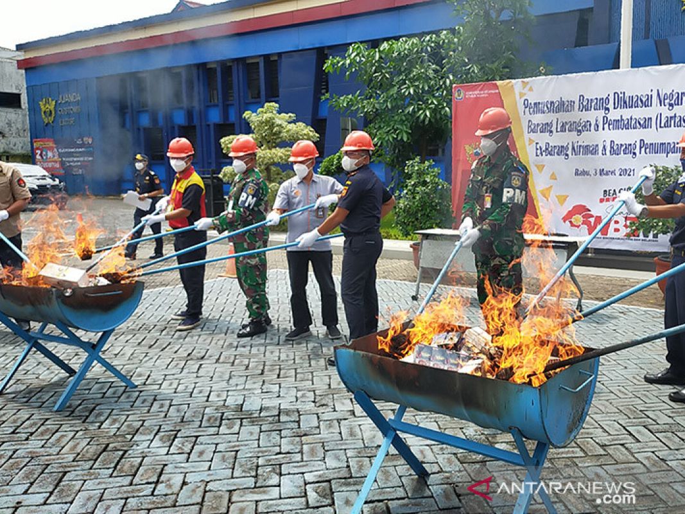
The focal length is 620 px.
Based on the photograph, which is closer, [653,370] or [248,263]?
[653,370]

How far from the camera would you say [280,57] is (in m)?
23.2

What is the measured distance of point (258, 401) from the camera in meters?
4.83

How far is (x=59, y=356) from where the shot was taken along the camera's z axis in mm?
6121

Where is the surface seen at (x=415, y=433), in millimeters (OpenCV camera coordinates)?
(377, 908, 3169)

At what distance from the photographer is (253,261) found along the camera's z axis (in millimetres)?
6850

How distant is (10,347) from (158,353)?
1631 millimetres

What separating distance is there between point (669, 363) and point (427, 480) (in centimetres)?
292

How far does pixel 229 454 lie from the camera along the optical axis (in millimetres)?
3930

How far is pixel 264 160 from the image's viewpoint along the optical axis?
53.1 ft

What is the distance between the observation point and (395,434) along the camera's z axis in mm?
3259

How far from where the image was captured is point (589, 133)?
10.2m

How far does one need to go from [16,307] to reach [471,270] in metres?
5.64

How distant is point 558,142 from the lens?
10.5 metres

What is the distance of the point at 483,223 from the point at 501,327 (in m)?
1.58

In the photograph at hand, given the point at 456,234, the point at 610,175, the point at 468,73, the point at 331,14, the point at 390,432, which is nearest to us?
the point at 390,432

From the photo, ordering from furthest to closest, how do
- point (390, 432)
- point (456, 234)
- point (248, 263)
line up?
point (456, 234)
point (248, 263)
point (390, 432)

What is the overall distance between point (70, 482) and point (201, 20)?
2461cm

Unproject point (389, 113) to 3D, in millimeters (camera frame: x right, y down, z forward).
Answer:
(1158, -3543, 15184)

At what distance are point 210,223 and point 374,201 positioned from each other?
2.02 m

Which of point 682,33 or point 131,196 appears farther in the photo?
point 682,33

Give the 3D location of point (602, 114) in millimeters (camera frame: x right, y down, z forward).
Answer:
(4234, -2316, 10004)

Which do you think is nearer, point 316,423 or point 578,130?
point 316,423
